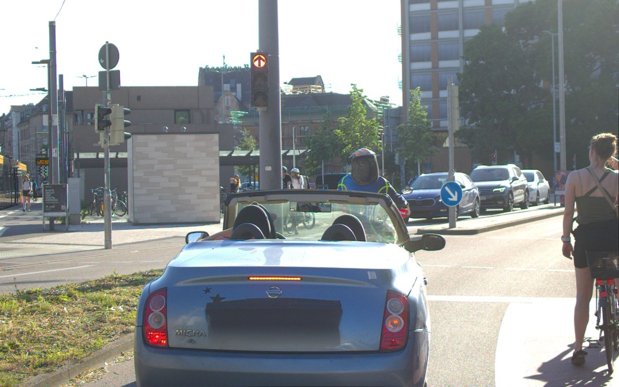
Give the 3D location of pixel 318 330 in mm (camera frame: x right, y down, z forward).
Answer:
(58, 745, 5874)

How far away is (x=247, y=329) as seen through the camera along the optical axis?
234 inches

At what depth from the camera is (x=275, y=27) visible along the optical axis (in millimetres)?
16419

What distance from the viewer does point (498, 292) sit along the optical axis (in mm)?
14234

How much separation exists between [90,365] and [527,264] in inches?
443

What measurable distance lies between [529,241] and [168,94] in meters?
50.9

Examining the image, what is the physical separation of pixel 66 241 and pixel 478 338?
17.7m

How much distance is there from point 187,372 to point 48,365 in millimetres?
2566

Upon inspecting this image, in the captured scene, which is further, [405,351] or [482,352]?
[482,352]

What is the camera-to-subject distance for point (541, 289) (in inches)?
574

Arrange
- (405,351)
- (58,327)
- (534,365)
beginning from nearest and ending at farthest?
1. (405,351)
2. (534,365)
3. (58,327)

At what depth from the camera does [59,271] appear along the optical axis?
18492mm

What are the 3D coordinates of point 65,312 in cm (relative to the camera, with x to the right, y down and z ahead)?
(-237, 120, 1081)

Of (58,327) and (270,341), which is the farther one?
(58,327)

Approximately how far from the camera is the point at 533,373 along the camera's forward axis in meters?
8.61

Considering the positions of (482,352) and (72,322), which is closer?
(482,352)

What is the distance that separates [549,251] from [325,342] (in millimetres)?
15756

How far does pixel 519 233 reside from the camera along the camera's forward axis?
2604cm

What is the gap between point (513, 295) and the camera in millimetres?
13810

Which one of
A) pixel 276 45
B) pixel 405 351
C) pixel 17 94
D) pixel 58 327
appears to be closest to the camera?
pixel 405 351

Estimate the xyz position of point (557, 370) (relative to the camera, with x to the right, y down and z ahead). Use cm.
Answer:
(197, 141, 870)

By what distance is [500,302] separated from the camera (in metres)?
13.1

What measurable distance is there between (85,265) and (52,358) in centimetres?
1134
